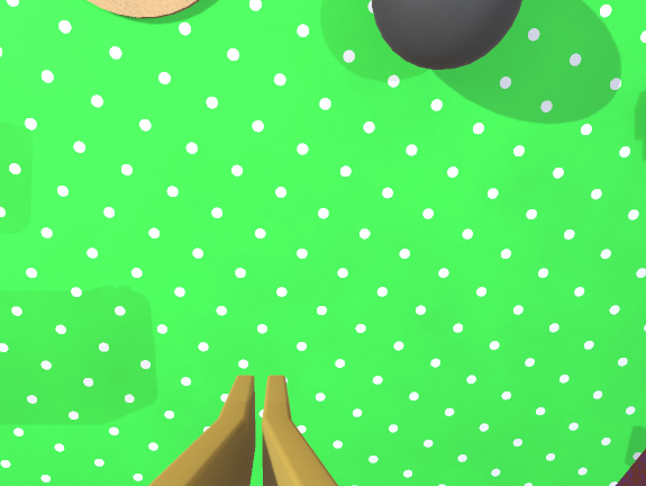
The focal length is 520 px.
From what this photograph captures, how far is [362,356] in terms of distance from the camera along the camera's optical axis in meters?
0.28

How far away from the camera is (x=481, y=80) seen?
0.777 ft

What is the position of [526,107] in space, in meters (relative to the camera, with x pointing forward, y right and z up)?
(0.241, 0.095, 0.063)

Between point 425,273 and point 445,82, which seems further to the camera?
point 425,273

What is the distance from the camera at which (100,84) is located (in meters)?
0.23

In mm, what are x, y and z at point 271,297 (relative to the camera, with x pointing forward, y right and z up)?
(264, -27, -28)

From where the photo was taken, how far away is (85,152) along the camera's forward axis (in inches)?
9.38

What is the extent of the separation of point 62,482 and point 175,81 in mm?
232

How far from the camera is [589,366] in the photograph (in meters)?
0.28

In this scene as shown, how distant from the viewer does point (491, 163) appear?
248 mm

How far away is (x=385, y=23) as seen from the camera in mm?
193

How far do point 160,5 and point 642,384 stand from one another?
313 mm

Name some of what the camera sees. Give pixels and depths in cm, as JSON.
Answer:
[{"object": "ball", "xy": [445, 15], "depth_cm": 17.8}]

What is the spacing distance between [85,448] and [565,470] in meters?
0.28

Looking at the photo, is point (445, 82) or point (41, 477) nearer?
point (445, 82)

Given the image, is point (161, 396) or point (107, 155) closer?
point (107, 155)

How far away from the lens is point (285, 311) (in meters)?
0.27

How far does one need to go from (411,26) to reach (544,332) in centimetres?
17.7
